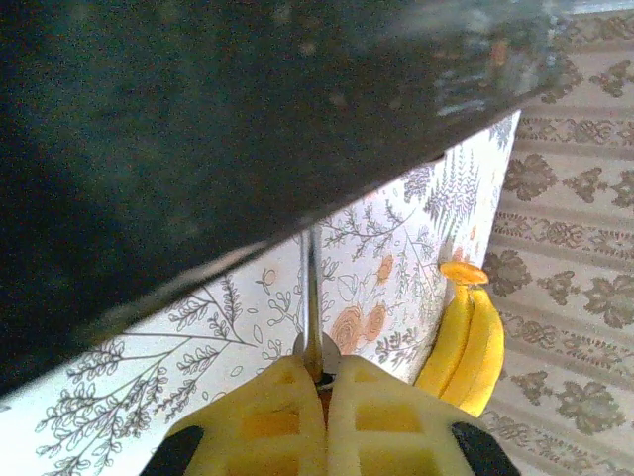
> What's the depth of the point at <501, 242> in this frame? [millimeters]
563 millimeters
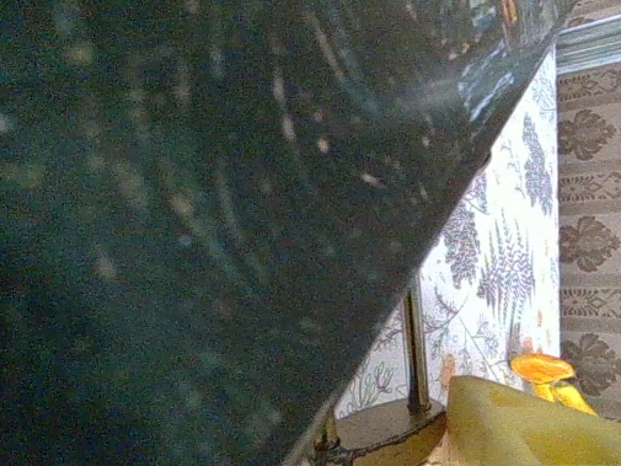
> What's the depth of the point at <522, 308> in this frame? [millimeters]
386 millimeters
